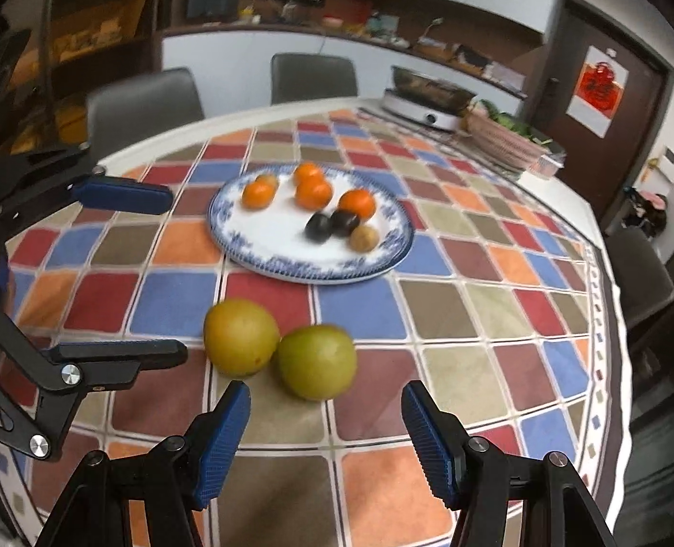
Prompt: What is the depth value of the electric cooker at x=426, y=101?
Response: about 69.5 cm

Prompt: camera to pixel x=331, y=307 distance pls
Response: about 23.6 cm

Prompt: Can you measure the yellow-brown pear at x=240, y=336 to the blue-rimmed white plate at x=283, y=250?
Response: about 12.5 cm

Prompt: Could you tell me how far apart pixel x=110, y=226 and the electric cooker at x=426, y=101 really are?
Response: about 78.5 cm

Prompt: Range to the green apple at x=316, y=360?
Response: about 15.5 cm

